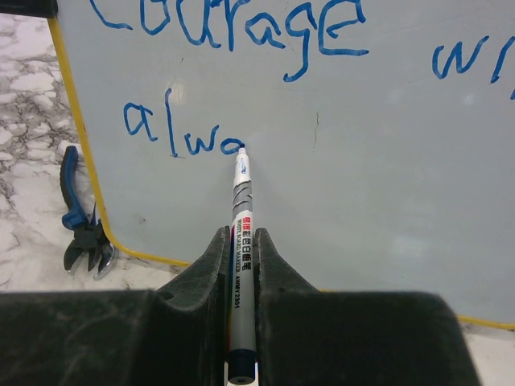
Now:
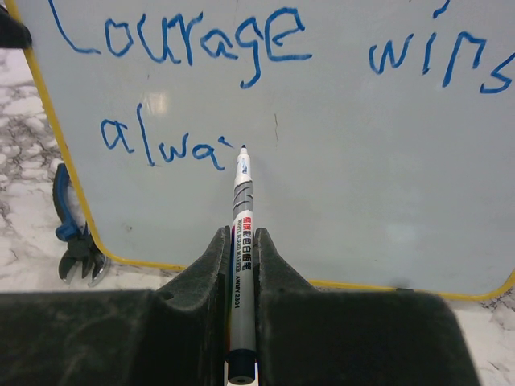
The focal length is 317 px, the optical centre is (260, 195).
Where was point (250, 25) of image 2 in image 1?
[304, 11]
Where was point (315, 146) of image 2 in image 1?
[356, 150]
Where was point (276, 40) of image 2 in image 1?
[331, 31]
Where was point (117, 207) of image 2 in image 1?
[131, 198]
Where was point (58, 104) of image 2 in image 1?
[79, 83]
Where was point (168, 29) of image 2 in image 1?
[211, 8]
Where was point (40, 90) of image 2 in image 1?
[62, 65]
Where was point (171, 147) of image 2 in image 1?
[198, 139]
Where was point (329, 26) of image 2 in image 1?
[393, 20]
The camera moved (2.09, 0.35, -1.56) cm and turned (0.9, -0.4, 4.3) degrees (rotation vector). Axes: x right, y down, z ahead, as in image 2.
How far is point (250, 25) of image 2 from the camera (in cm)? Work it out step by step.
Match in image 1: (304, 11)
Lens distortion: small
Without the rotation = (304, 11) rotated by (-0.9, 0.4, -4.3) degrees = (292, 15)
Shift in x = 292 - 250 = 42 px
Pixels from centre = 292 - 260 = 32 px
Depth = (focal length * move right - pixels from centre * move ahead) / shift = (317 * 2.09 - 32 * (-1.56)) / 42 = (662.53 - (-49.92)) / 42 = 712.45 / 42 = 17.0 cm
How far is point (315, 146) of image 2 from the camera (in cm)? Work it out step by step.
Match in image 1: (356, 150)
Lens distortion: small
Without the rotation = (356, 150) rotated by (-0.9, 0.4, -4.3) degrees = (355, 148)
Shift in x = 355 - 315 = 40 px
Pixels from centre = 355 - 260 = 95 px
Depth = (focal length * move right - pixels from centre * move ahead) / shift = (317 * 2.09 - 95 * (-1.56)) / 40 = (662.53 - (-148.2)) / 40 = 810.73 / 40 = 20.3 cm
